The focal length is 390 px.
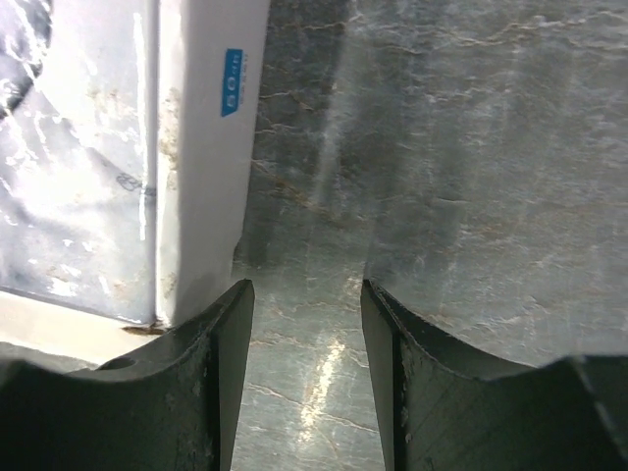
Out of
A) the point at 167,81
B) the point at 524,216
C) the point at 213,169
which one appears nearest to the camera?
the point at 167,81

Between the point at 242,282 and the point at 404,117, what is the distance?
0.270ft

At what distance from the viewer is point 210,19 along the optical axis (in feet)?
0.244

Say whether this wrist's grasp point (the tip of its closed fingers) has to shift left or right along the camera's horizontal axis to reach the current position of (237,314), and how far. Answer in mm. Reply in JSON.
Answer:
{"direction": "left", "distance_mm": 21}

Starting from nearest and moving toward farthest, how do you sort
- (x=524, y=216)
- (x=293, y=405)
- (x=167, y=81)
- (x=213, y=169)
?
(x=167, y=81) < (x=213, y=169) < (x=524, y=216) < (x=293, y=405)

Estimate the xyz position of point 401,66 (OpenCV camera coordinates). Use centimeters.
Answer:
(2.8, -5.3, 11.8)

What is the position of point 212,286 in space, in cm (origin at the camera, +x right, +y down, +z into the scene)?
(-3.1, 1.5, 11.9)

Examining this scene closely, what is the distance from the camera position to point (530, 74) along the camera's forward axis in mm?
114

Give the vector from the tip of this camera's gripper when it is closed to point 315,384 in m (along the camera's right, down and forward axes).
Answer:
(0.003, 0.049, 0.032)

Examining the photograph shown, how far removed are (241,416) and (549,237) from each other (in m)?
0.164

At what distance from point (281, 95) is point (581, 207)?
10.8cm

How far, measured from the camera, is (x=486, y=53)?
113 millimetres

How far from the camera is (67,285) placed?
96 millimetres

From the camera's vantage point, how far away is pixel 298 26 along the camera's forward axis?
11.8 cm

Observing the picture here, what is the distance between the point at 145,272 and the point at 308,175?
6.8cm

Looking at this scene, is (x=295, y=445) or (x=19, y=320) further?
(x=295, y=445)

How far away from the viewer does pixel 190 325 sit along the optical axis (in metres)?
0.100

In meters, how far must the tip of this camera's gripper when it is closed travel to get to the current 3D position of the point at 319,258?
0.013

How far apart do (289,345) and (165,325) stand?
85 millimetres

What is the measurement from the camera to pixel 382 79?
0.121 meters

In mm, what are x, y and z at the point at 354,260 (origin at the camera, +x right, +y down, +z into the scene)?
(17, 9, 149)

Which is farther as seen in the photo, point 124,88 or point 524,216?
point 524,216

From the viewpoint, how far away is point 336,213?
14.2 centimetres

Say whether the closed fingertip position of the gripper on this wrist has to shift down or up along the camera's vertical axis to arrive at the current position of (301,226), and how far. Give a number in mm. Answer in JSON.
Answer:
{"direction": "up", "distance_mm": 25}

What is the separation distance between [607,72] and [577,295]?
7.8 centimetres

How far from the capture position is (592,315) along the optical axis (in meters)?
0.145

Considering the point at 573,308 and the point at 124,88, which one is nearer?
the point at 124,88
